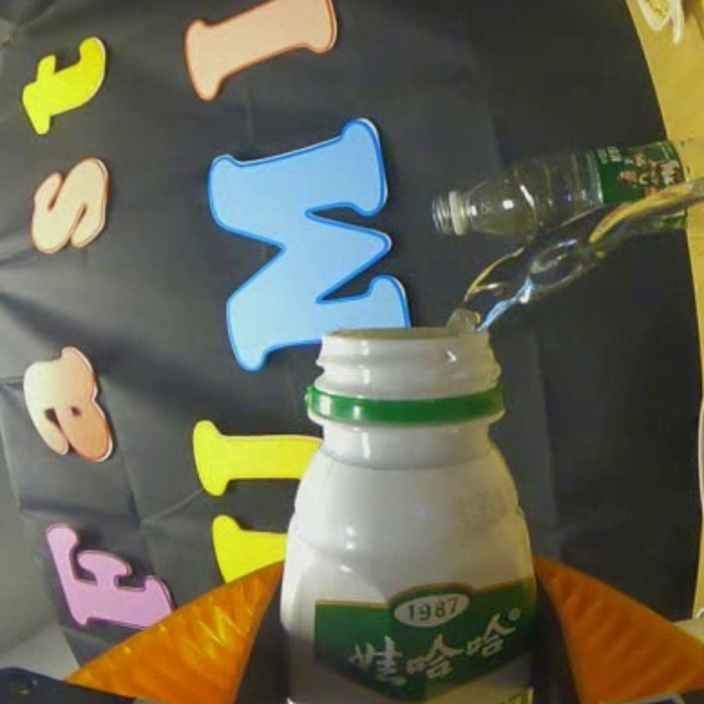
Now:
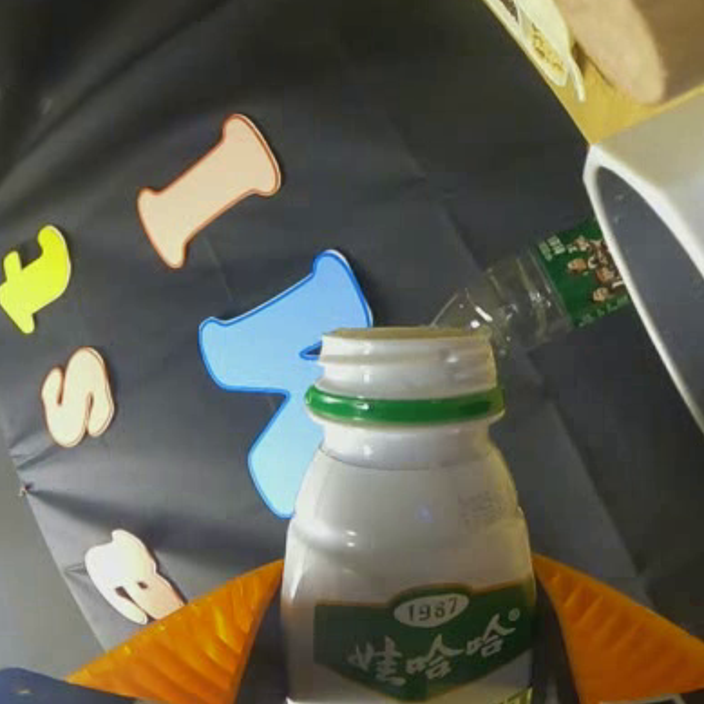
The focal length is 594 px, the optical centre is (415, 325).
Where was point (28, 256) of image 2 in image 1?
[64, 61]
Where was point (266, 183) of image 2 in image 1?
[320, 41]
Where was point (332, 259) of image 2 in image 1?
[362, 128]
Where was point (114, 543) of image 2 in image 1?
[61, 362]
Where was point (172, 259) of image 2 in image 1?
[205, 92]
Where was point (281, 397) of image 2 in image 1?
[275, 249]
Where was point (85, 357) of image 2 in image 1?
[90, 167]
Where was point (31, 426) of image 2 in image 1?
[14, 226]
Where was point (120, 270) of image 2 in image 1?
[150, 91]
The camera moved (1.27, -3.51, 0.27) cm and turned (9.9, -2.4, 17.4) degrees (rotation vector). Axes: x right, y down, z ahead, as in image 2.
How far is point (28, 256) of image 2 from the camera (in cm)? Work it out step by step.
In image 1: (64, 61)
Lens distortion: too large to triangulate
Depth: about 103.5 cm
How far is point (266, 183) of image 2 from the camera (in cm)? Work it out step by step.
In image 1: (320, 41)
Lens distortion: too large to triangulate
Depth: about 86.3 cm
